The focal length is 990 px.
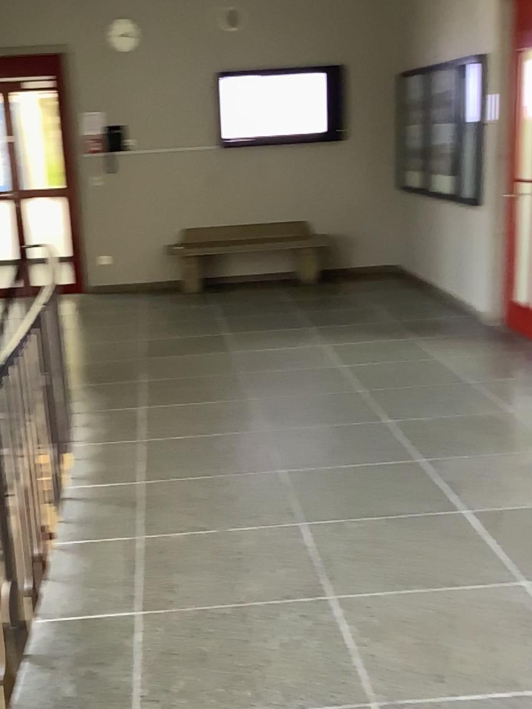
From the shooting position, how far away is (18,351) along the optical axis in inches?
148

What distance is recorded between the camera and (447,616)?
3.29 meters

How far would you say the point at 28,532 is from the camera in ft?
11.0

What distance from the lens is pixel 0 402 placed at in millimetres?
3453

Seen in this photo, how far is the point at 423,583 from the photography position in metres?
3.53

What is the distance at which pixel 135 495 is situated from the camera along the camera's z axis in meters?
4.46

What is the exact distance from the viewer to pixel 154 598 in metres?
3.51

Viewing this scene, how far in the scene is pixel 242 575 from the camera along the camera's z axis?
367 cm

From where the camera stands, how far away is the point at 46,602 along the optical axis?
3.52 meters
